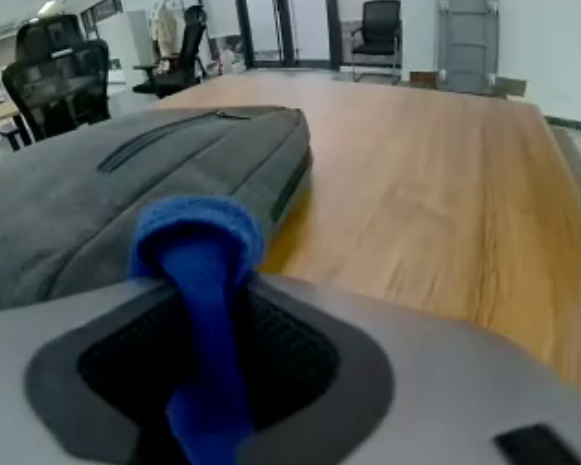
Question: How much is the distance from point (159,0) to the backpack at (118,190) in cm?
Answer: ~606 cm

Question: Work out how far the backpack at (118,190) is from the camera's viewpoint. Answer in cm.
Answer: 15 cm from the camera.

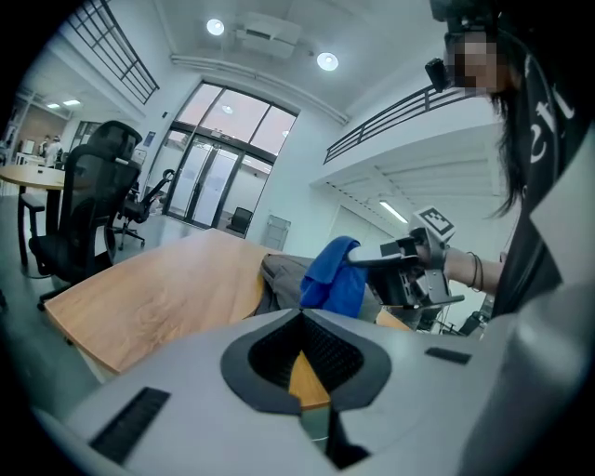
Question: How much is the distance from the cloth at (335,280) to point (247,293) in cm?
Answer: ~28 cm

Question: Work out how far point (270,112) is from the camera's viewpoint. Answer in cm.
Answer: 358 cm from the camera.

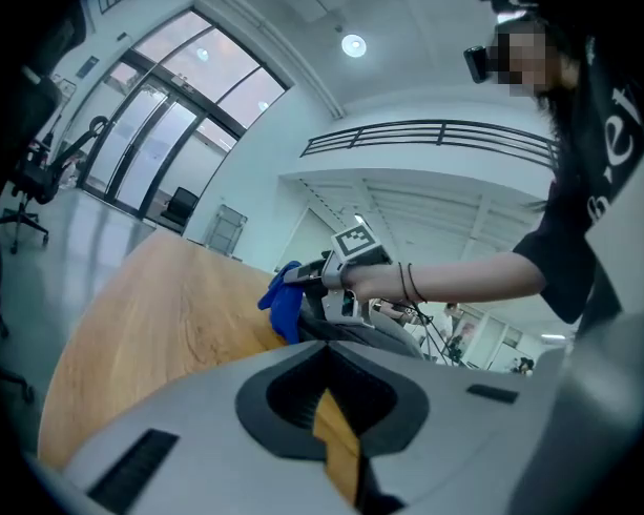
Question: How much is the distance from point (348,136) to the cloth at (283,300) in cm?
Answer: ~372 cm

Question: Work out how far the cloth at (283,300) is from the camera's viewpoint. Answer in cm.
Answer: 31 cm from the camera.

